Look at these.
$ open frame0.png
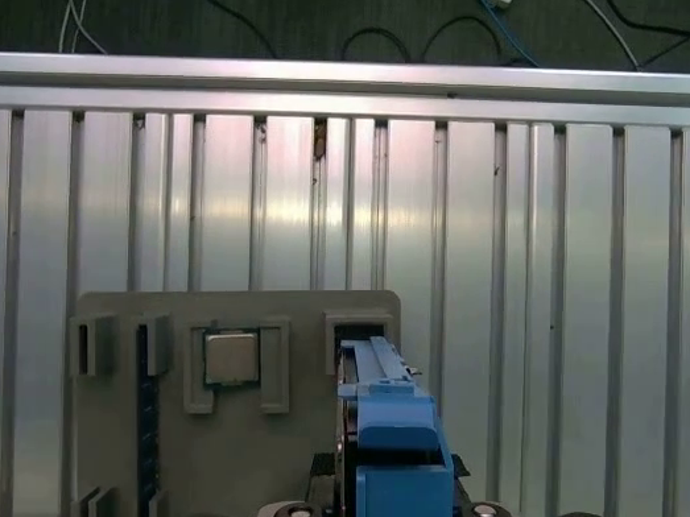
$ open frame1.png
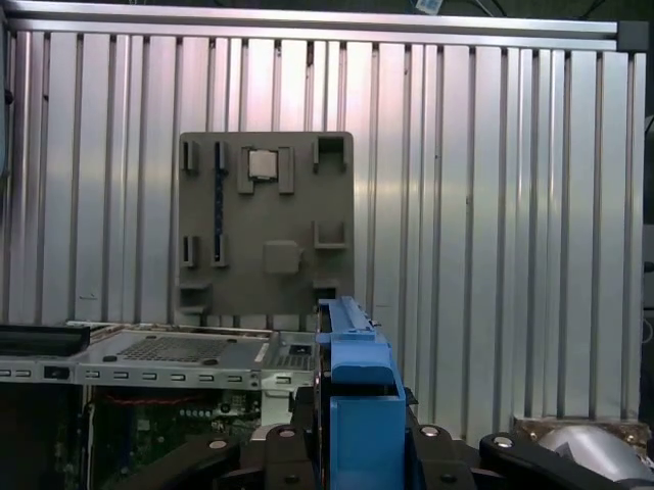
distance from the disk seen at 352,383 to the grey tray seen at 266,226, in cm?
37.7 centimetres

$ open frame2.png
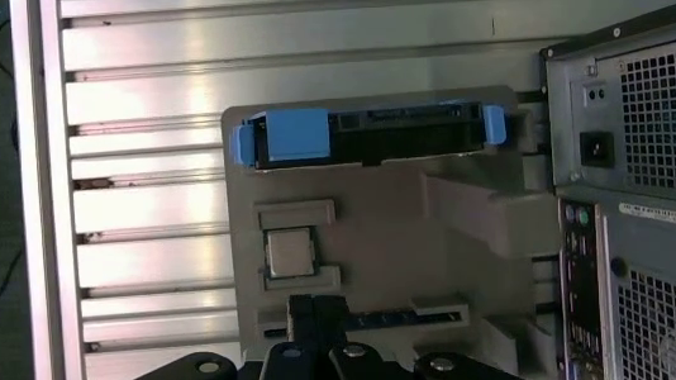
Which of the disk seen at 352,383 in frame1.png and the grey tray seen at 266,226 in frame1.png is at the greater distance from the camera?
The grey tray

